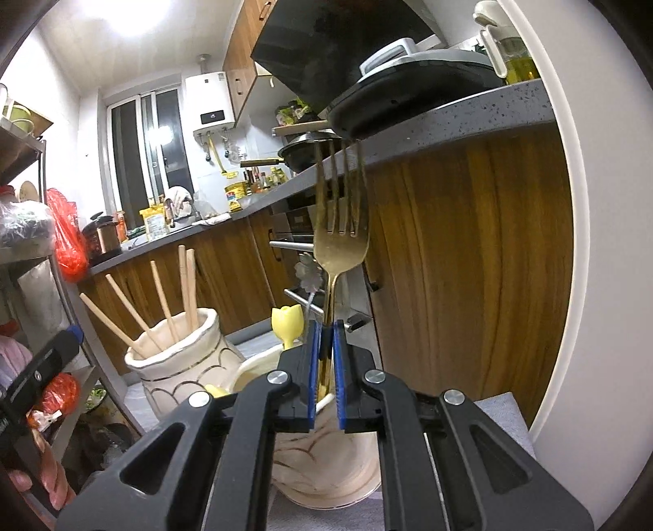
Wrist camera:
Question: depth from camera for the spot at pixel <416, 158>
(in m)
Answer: 0.321 m

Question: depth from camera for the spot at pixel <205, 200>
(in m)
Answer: 1.679 m

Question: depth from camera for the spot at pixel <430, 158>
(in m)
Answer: 0.299 m

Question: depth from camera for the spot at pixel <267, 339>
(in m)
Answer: 1.503 m

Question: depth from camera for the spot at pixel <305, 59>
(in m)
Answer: 0.917 m

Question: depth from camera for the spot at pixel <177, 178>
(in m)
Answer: 1.765 m

